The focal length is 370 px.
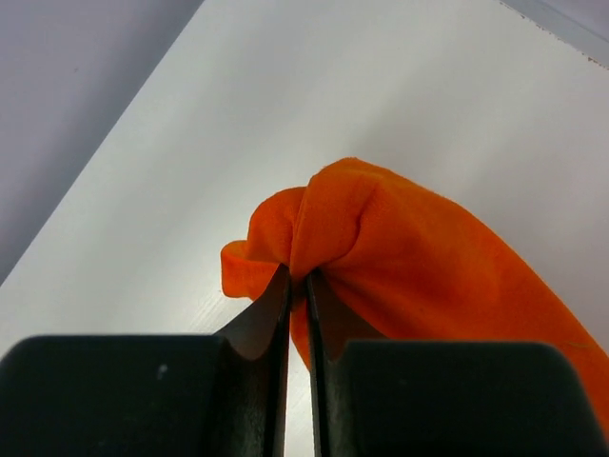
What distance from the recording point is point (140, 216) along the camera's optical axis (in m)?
0.44

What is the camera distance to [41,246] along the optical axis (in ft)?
1.53

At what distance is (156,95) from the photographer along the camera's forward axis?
0.44 metres

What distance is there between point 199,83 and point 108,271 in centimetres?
24.7

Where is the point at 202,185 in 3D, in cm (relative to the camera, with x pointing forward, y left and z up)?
(42.1, 11.6, 5.1)

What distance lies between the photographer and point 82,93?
427mm

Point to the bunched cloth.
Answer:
[381, 248]

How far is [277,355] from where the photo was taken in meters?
0.07

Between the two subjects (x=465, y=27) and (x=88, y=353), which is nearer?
(x=88, y=353)

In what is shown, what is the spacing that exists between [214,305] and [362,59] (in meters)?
0.31

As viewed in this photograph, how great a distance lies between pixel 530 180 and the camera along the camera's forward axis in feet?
1.15

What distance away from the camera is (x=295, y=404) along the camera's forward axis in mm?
389

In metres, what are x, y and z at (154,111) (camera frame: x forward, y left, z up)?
(0.438, 0.178, 0.140)

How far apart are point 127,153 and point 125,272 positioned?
14.2 cm

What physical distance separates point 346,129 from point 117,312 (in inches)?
13.24

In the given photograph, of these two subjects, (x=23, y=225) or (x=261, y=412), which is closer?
(x=261, y=412)

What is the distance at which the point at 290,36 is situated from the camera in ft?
1.34
